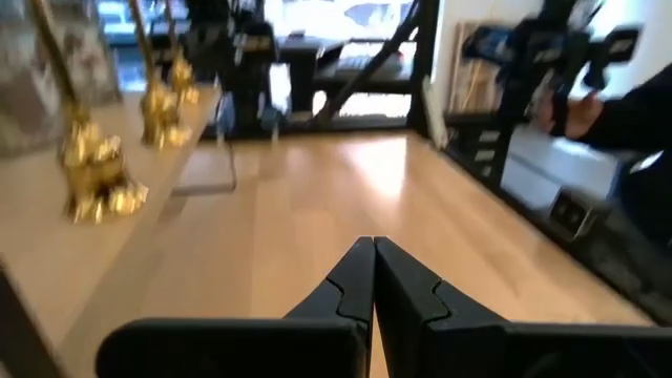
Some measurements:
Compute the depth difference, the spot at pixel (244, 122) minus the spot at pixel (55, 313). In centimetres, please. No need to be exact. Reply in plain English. About 59 cm further away.
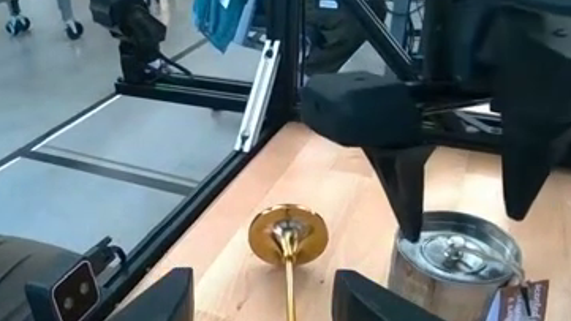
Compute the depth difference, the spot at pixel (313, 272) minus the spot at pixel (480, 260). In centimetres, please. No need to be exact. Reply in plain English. About 12 cm further away.
